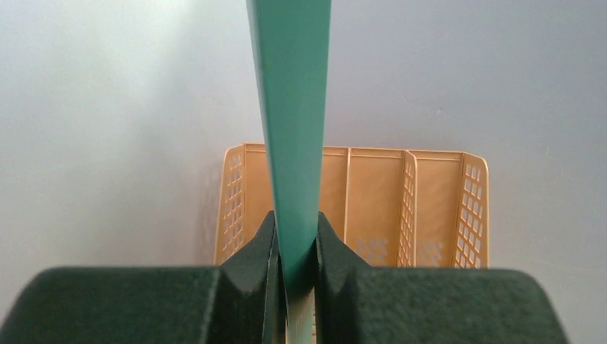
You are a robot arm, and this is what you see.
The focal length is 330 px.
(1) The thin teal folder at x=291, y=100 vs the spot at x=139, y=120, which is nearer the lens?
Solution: thin teal folder at x=291, y=100
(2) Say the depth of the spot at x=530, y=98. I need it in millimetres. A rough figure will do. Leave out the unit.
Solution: 439
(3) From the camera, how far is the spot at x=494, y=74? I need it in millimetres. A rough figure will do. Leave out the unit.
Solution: 459
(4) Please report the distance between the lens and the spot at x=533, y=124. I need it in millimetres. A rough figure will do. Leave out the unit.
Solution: 440
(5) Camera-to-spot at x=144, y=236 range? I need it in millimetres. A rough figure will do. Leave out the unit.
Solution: 415
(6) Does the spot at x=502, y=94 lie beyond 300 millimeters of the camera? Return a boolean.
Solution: true
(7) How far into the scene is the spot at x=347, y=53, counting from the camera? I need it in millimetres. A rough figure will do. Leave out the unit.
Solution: 572
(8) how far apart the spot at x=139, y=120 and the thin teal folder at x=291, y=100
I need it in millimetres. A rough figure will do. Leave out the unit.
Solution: 383
